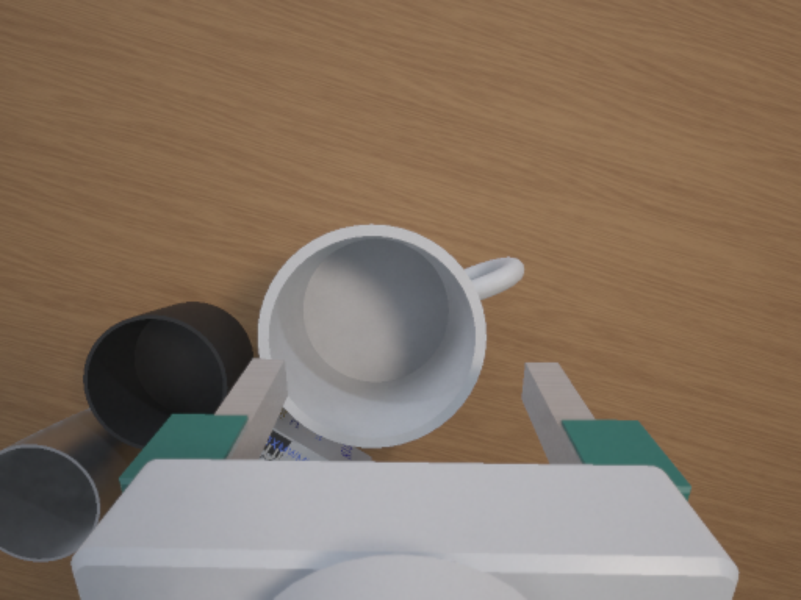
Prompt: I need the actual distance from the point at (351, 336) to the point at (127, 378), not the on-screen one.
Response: 12.7 cm

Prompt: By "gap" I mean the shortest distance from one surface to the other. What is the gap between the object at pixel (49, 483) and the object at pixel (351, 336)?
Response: 9.8 cm

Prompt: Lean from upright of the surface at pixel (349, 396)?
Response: 2°

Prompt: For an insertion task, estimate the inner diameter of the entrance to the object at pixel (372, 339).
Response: 8.9 cm

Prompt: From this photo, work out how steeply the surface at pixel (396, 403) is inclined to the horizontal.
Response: 88°

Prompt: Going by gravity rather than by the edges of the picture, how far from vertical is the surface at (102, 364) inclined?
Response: 0°

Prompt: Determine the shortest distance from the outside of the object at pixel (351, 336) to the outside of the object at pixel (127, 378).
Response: 2.8 cm

